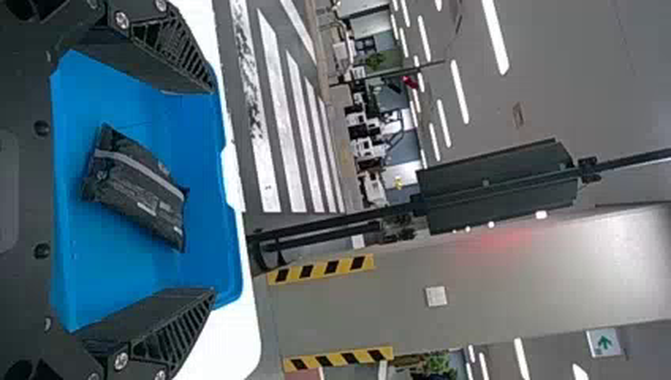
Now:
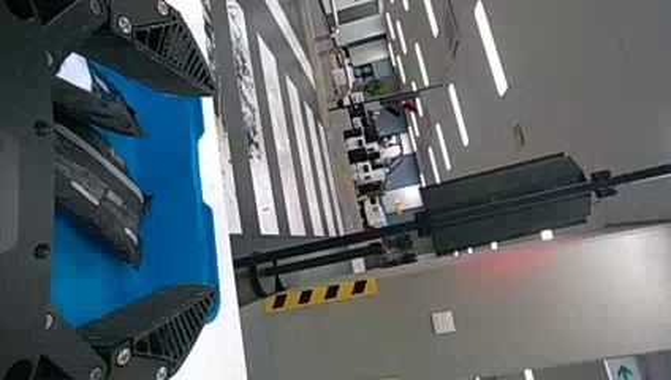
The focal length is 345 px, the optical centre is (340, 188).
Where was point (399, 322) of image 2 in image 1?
[395, 295]
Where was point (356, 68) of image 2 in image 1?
[358, 41]
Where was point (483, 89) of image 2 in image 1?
[485, 67]
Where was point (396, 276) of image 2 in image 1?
[394, 252]
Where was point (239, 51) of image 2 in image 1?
[240, 29]
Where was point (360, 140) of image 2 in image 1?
[360, 116]
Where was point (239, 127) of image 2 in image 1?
[242, 107]
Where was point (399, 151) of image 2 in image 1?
[400, 127]
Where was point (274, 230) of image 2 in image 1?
[276, 207]
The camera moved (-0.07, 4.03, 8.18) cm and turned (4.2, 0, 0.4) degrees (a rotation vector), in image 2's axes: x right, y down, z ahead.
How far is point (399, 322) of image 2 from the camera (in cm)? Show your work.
Same point in image 1: (395, 295)
Lens distortion: small
Corrected for the turn = (395, 295) rotated by (-4.2, 0, -0.4) degrees = (397, 323)
Parallax in x = 397 - 399 = -2 px, too small to triangulate
Estimated depth ≈ 222.8 cm
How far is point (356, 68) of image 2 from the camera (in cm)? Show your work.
Same point in image 1: (358, 41)
Lens distortion: small
Corrected for the turn = (358, 41) rotated by (-4.2, 0, -0.4) degrees = (357, 70)
Parallax in y = 70 - 68 = 2 px, too small to triangulate
Estimated depth ≈ 775.5 cm
